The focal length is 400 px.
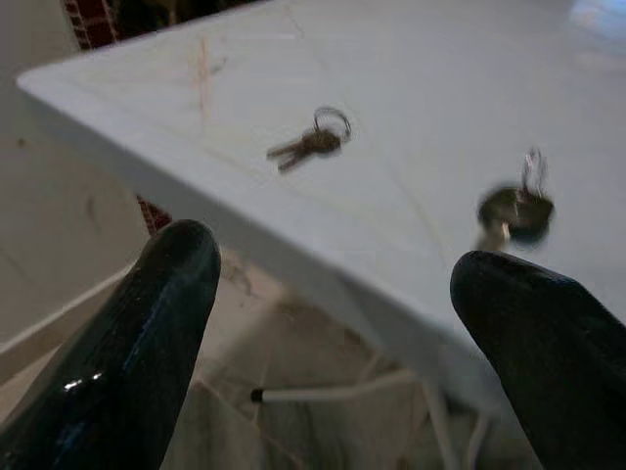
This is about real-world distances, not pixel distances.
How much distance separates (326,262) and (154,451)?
13.0 centimetres

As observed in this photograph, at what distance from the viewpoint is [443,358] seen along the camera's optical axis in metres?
0.17

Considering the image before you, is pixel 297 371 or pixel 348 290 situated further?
pixel 297 371

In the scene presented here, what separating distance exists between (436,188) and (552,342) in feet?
0.57

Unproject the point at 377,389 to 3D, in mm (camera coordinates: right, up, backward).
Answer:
(137, -337, -874)

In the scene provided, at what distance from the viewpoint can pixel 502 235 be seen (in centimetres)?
20.0

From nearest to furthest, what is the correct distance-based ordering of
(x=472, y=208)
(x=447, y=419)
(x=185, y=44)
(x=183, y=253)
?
(x=183, y=253) → (x=472, y=208) → (x=185, y=44) → (x=447, y=419)

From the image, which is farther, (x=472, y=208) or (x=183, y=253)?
(x=472, y=208)

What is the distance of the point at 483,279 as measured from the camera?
0.09m

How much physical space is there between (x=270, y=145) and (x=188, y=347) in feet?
0.66

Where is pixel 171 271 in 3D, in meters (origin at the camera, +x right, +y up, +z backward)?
(-0.027, -0.007, -0.075)

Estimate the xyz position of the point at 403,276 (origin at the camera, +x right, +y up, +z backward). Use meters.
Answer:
(0.041, -0.019, -0.184)

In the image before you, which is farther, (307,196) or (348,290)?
(307,196)

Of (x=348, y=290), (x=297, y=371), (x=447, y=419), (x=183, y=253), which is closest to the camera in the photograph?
(x=183, y=253)

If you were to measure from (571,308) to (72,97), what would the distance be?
1.162 feet

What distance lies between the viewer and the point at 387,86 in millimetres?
334

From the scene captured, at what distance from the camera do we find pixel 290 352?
3.089 ft

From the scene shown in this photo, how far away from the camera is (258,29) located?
433 mm

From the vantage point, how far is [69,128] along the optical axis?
295mm

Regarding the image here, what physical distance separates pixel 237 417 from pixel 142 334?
34.72 inches

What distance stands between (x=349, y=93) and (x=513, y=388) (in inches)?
11.08

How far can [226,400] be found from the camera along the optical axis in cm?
86.9

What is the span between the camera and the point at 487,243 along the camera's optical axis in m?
0.20
